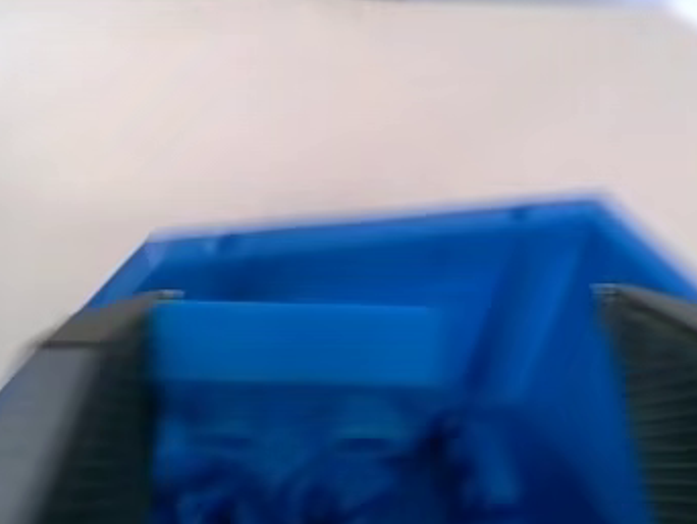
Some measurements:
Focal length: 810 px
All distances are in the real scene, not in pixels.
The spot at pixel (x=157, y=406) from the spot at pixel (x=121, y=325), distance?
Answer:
The distance of the spot at pixel (x=157, y=406) from the spot at pixel (x=121, y=325) is about 1.6cm.
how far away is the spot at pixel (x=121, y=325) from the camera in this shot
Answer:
The scene depth at the spot at pixel (x=121, y=325) is 8.3cm.
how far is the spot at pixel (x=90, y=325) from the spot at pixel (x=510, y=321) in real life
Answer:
Between the spot at pixel (x=510, y=321) and the spot at pixel (x=90, y=325), the distance is 17.9cm.
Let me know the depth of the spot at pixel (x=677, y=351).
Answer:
The distance from the camera to the spot at pixel (x=677, y=351) is 8.0cm.
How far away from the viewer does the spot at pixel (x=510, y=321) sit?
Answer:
The spot at pixel (x=510, y=321) appears at a camera distance of 24.5cm.
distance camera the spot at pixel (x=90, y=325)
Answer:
From where the picture was taken, the spot at pixel (x=90, y=325) is about 8.4cm away.
